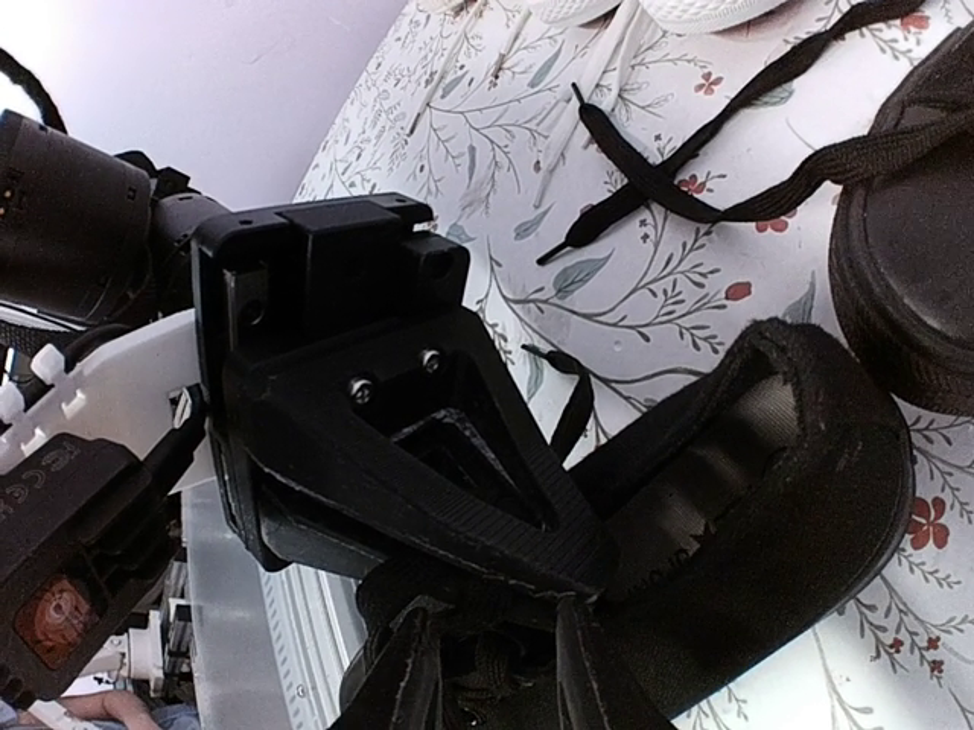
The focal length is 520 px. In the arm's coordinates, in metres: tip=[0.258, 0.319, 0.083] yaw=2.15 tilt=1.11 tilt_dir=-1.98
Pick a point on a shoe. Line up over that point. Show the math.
Shoe: at (901, 257)
Going straight down, the gripper lands at: (510, 625)
Gap right in the picture ~ 0.085 m
Gap up in the picture ~ 0.058 m
Picture right, in the arm's axes = (cos(yaw), sin(yaw)) = (cos(2.15), sin(2.15)) = (-0.547, 0.837)
Picture up, in the arm's axes = (-sin(yaw), cos(yaw)) = (-0.837, -0.547)
Move = gap right * picture right + gap up * picture up = 0.085 * (-0.547, 0.837) + 0.058 * (-0.837, -0.547) = (-0.095, 0.039) m
Target = tip + move = (0.258, 0.319) + (-0.095, 0.039) = (0.163, 0.358) m
Distance to move = sqrt((-0.095)**2 + 0.039**2) = 0.103 m
Lined up already (within 0.02 m)? 0.103 >= 0.02, so no
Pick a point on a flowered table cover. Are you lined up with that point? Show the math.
Flowered table cover: at (647, 304)
Going straight down, the gripper lands at: (510, 625)
Gap right in the picture ~ 0.000 m
Gap up in the picture ~ 0.099 m
Picture right, in the arm's axes = (cos(yaw), sin(yaw)) = (cos(2.15), sin(2.15)) = (-0.547, 0.837)
Picture up, in the arm's axes = (-sin(yaw), cos(yaw)) = (-0.837, -0.547)
Move = gap right * picture right + gap up * picture up = 0.000 * (-0.547, 0.837) + 0.099 * (-0.837, -0.547) = (-0.083, -0.054) m
Target = tip + move = (0.258, 0.319) + (-0.083, -0.054) = (0.175, 0.265) m
Distance to move = sqrt((-0.083)**2 + (-0.054)**2) = 0.099 m
Lined up (within 0.02 m)? 0.099 >= 0.02, so no
